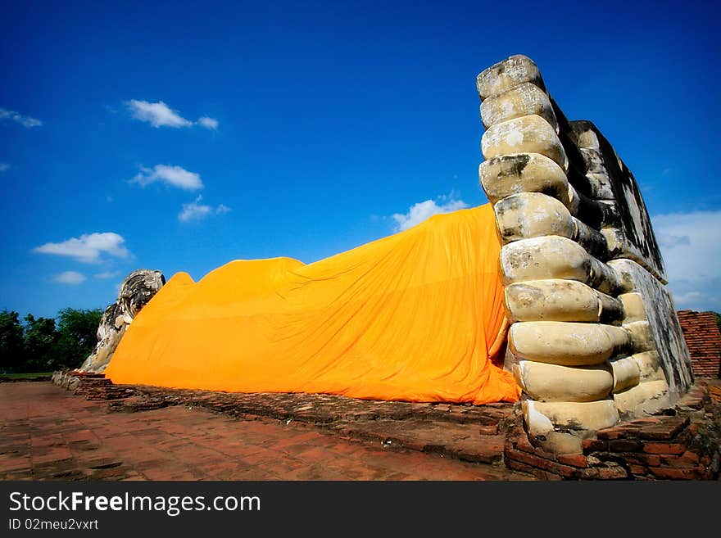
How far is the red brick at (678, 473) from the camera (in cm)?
149.9
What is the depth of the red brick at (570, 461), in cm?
164.7
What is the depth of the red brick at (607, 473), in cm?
158.8
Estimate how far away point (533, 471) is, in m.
1.80
